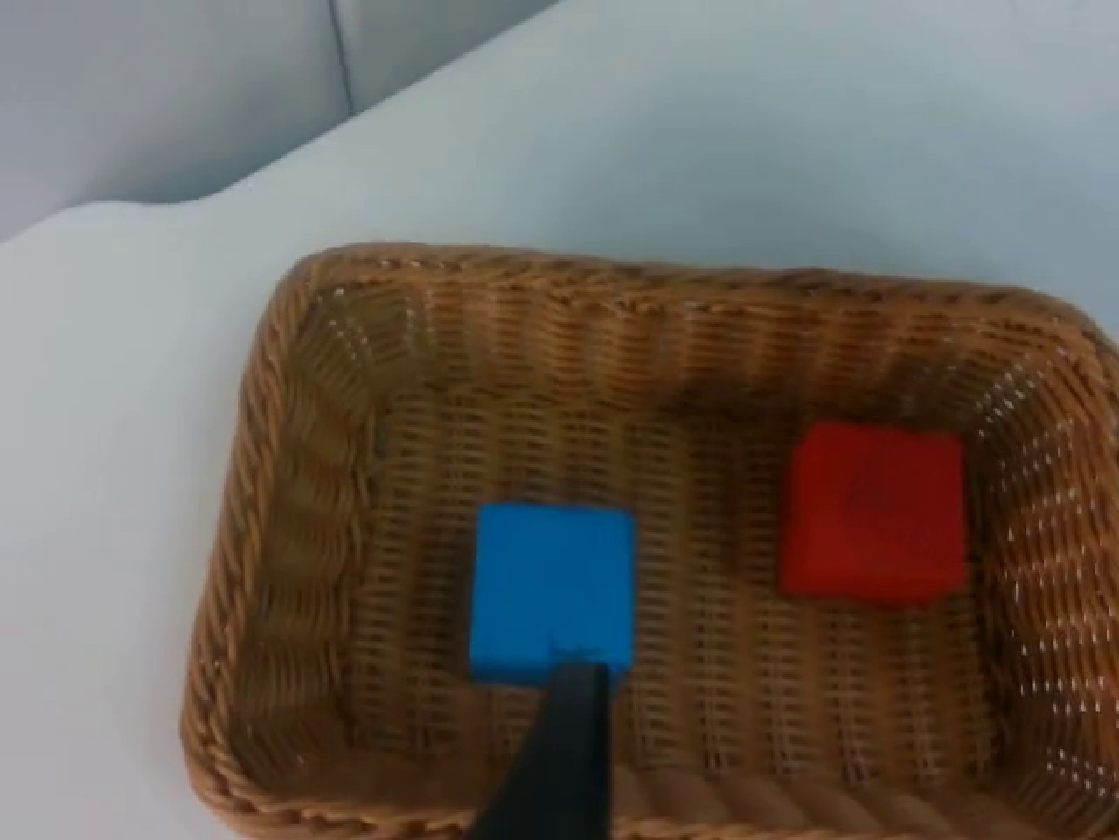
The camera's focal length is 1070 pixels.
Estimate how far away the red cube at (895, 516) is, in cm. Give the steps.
Actual span: about 5.6 cm
Opposite edges: (786, 508), (963, 522)
Span in the image = sqrt((963 - 786)^2 + (522 - 508)^2) = 178 px
Depth = focal length * actual span / span in the image = 1070 * 5.6 / 178 = 33.7 cm
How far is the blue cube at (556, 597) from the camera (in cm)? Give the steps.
Actual span: about 4.9 cm
Opposite edges: (474, 592), (633, 602)
Span in the image = sqrt((633 - 474)^2 + (602 - 592)^2) = 159 px
Depth = focal length * actual span / span in the image = 1070 * 4.9 / 159 = 33.0 cm
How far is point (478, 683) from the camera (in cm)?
36.6
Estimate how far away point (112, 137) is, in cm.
42.7
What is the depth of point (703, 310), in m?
0.374
